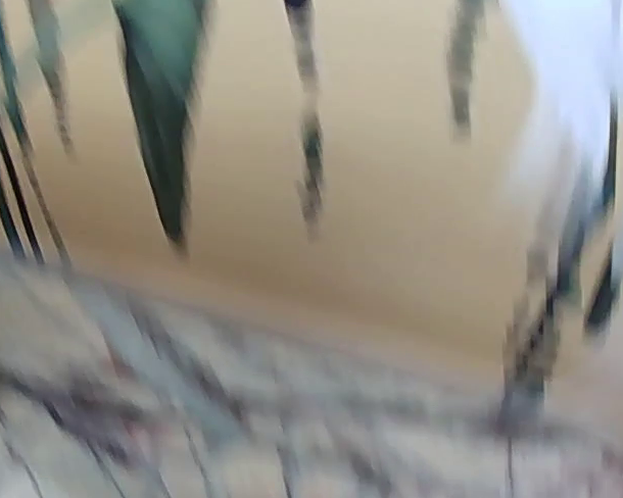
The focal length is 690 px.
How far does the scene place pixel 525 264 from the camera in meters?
0.40

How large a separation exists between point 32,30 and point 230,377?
27.7cm

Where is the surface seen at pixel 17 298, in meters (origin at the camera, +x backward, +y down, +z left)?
(-0.510, 0.036, 0.233)

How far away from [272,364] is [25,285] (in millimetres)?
219

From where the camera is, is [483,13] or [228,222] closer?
[483,13]

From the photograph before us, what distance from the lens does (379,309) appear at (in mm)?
471

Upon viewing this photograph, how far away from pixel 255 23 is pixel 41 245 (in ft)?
1.01

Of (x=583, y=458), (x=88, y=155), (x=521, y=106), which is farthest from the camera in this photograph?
(x=88, y=155)

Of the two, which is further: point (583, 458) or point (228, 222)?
point (228, 222)

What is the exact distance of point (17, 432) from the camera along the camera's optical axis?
0.41 metres

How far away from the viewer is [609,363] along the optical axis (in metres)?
0.42

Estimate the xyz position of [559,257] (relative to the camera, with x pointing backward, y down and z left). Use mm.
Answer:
(-391, 3, -148)

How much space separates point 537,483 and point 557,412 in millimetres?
62

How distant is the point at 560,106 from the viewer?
0.34 metres

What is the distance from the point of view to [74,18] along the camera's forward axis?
0.41 metres

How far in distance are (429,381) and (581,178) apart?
0.592 ft

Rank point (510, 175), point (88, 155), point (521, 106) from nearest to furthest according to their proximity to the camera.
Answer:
point (521, 106) < point (510, 175) < point (88, 155)

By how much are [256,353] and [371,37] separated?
0.23 metres

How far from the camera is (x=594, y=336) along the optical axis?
415 millimetres

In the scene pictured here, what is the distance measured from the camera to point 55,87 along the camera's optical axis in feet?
1.48

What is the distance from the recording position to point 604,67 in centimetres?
31.2

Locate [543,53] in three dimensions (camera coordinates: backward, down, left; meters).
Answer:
(-0.321, -0.101, -0.117)

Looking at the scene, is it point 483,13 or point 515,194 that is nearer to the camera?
point 483,13
